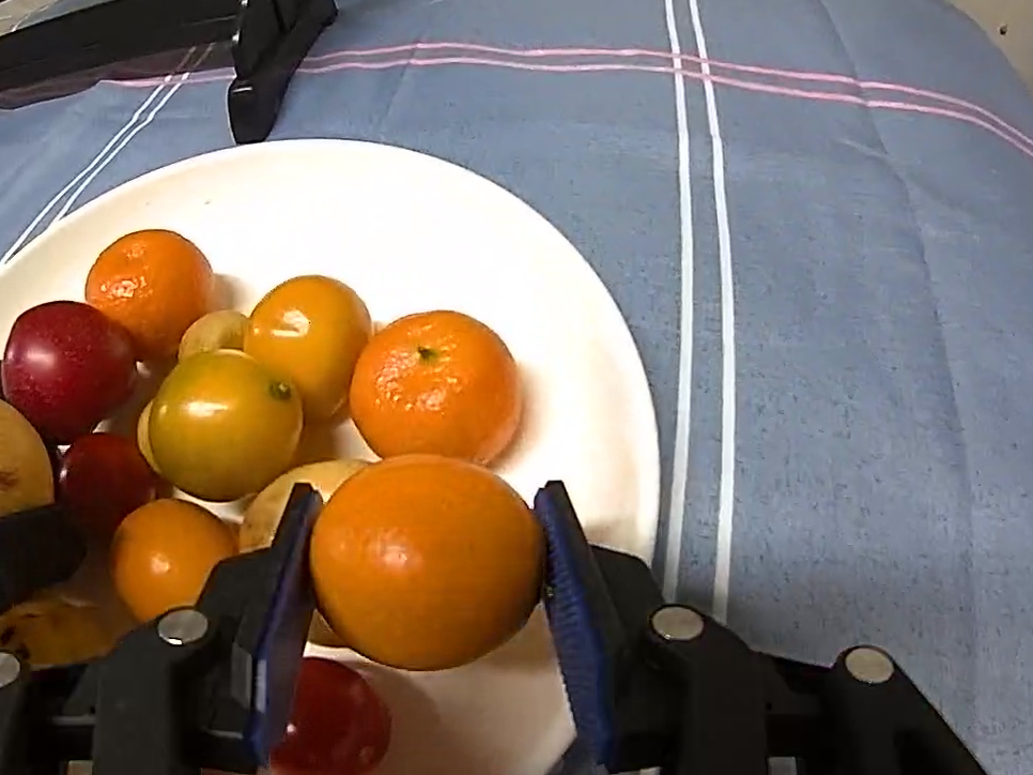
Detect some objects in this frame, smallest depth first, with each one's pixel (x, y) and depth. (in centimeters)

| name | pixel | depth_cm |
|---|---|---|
| yellow-green tomato | [220, 426] | 14.7 |
| red tomato | [104, 477] | 16.3 |

